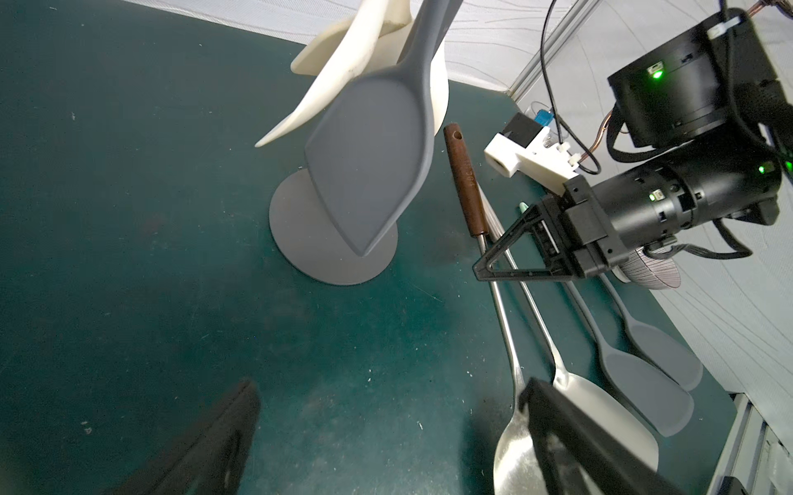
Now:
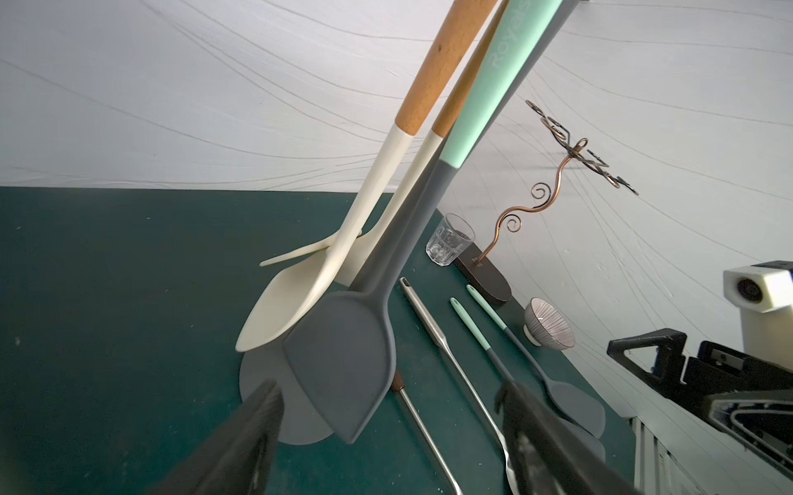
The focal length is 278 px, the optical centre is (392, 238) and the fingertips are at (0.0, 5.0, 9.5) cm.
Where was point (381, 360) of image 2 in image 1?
[413, 154]
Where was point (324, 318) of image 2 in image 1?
[349, 105]
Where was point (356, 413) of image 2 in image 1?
[374, 219]
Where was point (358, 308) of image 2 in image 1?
[393, 82]
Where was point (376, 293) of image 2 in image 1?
[412, 61]
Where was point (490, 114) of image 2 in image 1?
out of view
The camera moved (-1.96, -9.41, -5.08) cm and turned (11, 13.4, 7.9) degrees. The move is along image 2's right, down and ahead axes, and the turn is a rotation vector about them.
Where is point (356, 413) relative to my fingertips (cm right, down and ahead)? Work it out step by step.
Same point in image 1: (374, 219)
Lens distortion: small, but non-square pixels can throw off triangulation
Depth by eye ≈ 20.0 cm
Right of the camera ≈ -2.5 cm
Down from the camera ≈ 11.8 cm
From the fingertips = (right, down, depth) - fingertips = (-2.5, 11.8, 20.0) - (0.0, 5.0, 9.5) = (-2.5, 6.8, 10.5) cm
Between the fingers? no
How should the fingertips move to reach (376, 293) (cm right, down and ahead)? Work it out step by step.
Same point in image 1: (412, 61)
Lens distortion: small
Without the rotation = (412, 61) rotated by (-11, -13.4, -7.9) degrees = (328, 129)
Shift in y = 129 - 293 = -164 px
Pixels from centre = 129 - 238 = -109 px
Depth = (focal length × move down - pixels from centre × move ahead) / shift = (278 × (-9.41) - (-109) × (-5.08)) / (-164) = (-2615.98 - 553.72) / (-164) = -3169.7 / (-164) = 19.3 cm
Right of the camera ≈ -1.1 cm
Down from the camera ≈ 3.6 cm
From the fingertips = (right, down, depth) - fingertips = (-1.1, 3.6, 19.3) - (0.0, 5.0, 9.5) = (-1.1, -1.4, 9.8) cm
Between the fingers? no
